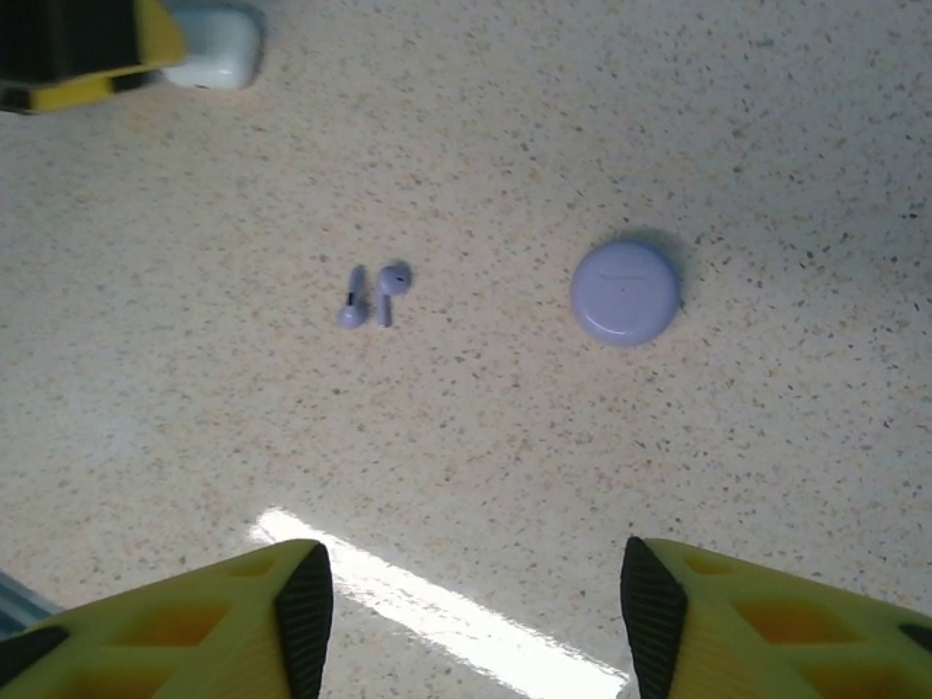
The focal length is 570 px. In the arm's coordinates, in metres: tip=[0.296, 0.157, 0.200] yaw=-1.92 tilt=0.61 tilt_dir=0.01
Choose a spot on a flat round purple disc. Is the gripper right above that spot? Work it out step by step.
Flat round purple disc: at (625, 293)
Spot straight below the gripper: (568, 465)
Offset right in the image ≈ 0.029 m
Offset up in the image ≈ 0.079 m
Image right, in the arm's axes = (cos(yaw), sin(yaw)) = (cos(-1.92), sin(-1.92)) = (-0.342, -0.940)
Image up, in the arm's axes = (-sin(yaw), cos(yaw)) = (0.940, -0.342)
Move = offset right × image right + offset up × image up = 0.029 × (-0.342, -0.940) + 0.079 × (0.940, -0.342) = (0.064, -0.054) m
Target = tip + move = (0.296, 0.157) + (0.064, -0.054) = (0.360, 0.103) m
Length of the move = √(0.064² + (-0.054)²) = 0.084 m
Lined up (within 0.02 m)? 0.084 ≥ 0.02, so no
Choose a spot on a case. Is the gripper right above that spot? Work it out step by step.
Case: at (214, 44)
Spot straight below the gripper: (568, 465)
Offset right in the image ≈ -0.191 m
Offset up in the image ≈ 0.236 m
Image right, in the arm's axes = (cos(yaw), sin(yaw)) = (cos(-1.92), sin(-1.92)) = (-0.342, -0.940)
Image up, in the arm's axes = (-sin(yaw), cos(yaw)) = (0.940, -0.342)
Move = offset right × image right + offset up × image up = -0.191 × (-0.342, -0.940) + 0.236 × (0.940, -0.342) = (0.287, 0.099) m
Target = tip + move = (0.296, 0.157) + (0.287, 0.099) = (0.583, 0.256) m
Length of the move = √(0.287² + 0.099²) = 0.304 m
Lined up (within 0.02 m)? 0.304 ≥ 0.02, so no
